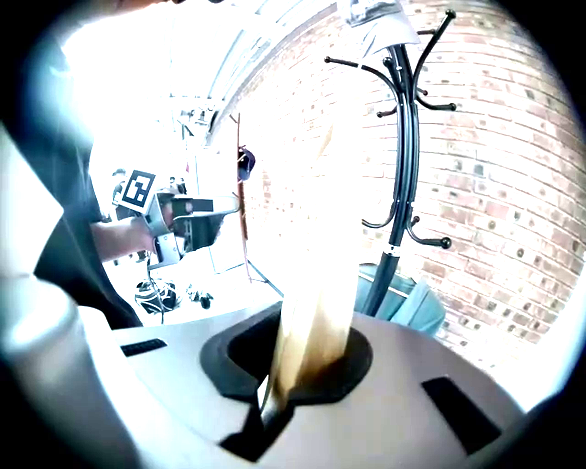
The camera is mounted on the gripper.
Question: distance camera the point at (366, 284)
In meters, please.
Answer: Relative to the camera, the point at (366, 284) sits at a depth of 0.480 m.

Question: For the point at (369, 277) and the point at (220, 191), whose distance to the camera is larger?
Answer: Measured from the camera, the farther of the point at (369, 277) and the point at (220, 191) is the point at (220, 191).

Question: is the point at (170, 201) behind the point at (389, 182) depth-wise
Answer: No

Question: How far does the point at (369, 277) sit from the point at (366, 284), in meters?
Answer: The vector from the point at (366, 284) to the point at (369, 277) has a length of 0.037 m.

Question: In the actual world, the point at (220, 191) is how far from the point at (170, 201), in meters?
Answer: The 3D distance between the point at (220, 191) and the point at (170, 201) comes to 1.545 m.

